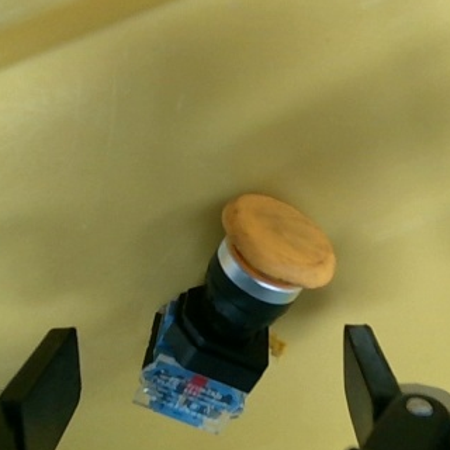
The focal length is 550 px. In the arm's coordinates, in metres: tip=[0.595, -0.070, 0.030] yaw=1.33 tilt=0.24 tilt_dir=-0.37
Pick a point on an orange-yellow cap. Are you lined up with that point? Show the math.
Orange-yellow cap: pixel (279, 241)
Spot straight below the gripper: (212, 325)
Error right in the image ≈ 0.021 m
Error up in the image ≈ 0.027 m
Image right, in the arm's axes = (cos(yaw), sin(yaw)) = (cos(1.33), sin(1.33)) = (0.238, 0.971)
Image up, in the arm's axes = (-sin(yaw), cos(yaw)) = (-0.971, 0.238)
Move = error right * image right + error up * image up = 0.021 * (0.238, 0.971) + 0.027 * (-0.971, 0.238) = (-0.021, 0.027) m
Goal = tip + move = (0.595, -0.070) + (-0.021, 0.027) = (0.574, -0.043) m
Distance to move = sqrt((-0.021)^2 + 0.027^2) = 0.034 m
Lined up (within 0.02 m)? 0.034 >= 0.02, so no
